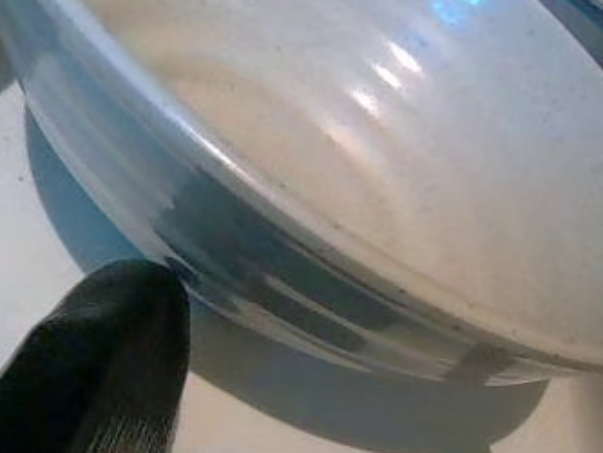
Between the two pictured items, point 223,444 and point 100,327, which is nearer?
point 100,327

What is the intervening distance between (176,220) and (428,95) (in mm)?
130

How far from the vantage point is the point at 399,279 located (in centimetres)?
7.9

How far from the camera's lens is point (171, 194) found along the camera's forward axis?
8.8 centimetres

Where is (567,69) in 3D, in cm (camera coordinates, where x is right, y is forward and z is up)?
(7.3, 19.8, 4.3)

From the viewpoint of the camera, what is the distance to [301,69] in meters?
0.199

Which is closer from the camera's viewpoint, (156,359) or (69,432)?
(69,432)

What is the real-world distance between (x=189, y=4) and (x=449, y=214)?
8.3 centimetres

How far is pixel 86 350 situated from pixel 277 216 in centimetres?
2.3

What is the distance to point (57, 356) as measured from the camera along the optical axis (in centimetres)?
7.3

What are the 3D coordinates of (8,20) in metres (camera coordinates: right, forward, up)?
(-0.036, 0.093, 0.025)

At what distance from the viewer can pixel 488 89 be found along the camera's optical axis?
204 millimetres

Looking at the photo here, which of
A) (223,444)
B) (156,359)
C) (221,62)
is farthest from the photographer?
(221,62)

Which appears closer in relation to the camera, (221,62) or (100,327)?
(100,327)

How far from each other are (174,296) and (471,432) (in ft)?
0.315

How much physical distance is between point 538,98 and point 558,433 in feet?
0.291

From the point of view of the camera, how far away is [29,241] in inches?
5.49

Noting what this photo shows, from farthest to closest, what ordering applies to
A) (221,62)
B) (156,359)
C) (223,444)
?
(221,62) → (223,444) → (156,359)

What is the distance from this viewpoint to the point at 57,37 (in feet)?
0.264

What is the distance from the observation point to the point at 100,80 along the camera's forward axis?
79mm

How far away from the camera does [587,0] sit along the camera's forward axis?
0.743ft

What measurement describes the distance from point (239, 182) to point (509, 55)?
0.150 meters

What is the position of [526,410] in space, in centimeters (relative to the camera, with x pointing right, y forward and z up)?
(5.6, 17.9, -4.6)
